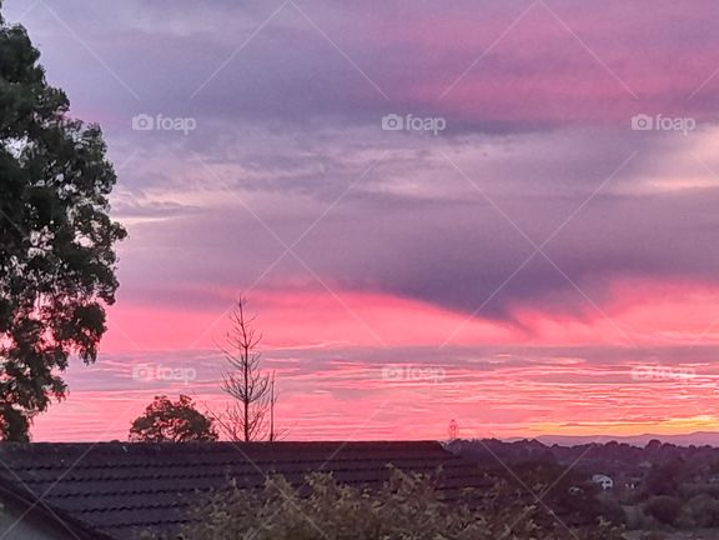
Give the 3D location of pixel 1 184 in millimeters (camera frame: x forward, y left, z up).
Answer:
(30995, 8976, 2147)

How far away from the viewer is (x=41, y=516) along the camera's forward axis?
58.1ft

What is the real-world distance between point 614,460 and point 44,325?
4478cm

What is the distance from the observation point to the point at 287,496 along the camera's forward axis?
34.9 feet

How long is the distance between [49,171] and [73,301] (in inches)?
149

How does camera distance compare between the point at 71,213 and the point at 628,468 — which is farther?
the point at 628,468

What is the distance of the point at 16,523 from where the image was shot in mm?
17578

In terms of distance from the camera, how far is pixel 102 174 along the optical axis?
33462 millimetres

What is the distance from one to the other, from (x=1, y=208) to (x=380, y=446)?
39.7 ft

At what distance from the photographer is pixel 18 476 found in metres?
17.9

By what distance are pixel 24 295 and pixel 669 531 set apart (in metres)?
35.1

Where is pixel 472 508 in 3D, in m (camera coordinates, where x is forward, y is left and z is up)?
(16.06, -1.48, -3.12)

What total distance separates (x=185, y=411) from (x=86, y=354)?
1322cm

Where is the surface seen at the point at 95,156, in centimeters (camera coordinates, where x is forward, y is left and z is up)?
(3309, 709, 303)

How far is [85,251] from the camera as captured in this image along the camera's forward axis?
33128mm

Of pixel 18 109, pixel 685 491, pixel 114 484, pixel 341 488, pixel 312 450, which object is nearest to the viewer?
pixel 341 488

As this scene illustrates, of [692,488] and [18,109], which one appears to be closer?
[18,109]

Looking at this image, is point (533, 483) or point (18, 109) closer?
point (533, 483)

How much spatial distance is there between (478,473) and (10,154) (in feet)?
47.3

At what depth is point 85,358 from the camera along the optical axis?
3451 centimetres

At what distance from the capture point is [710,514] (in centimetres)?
6071

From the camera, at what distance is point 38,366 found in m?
33.2

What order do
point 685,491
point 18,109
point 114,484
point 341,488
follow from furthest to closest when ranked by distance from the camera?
1. point 685,491
2. point 18,109
3. point 114,484
4. point 341,488
